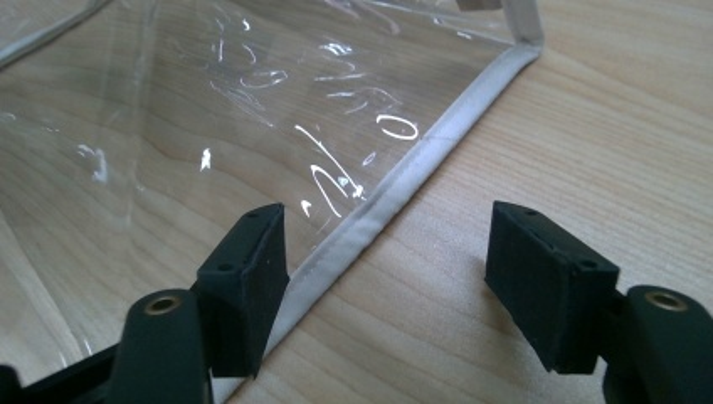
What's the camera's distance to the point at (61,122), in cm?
Around 19.4 centimeters
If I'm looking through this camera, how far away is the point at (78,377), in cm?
Around 6.0 centimeters
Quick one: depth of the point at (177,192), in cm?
Around 16.2 centimeters
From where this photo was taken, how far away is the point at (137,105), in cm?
Around 18.8 centimeters
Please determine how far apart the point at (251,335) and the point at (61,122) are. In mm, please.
Around 195 millimeters
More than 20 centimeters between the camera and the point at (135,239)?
No
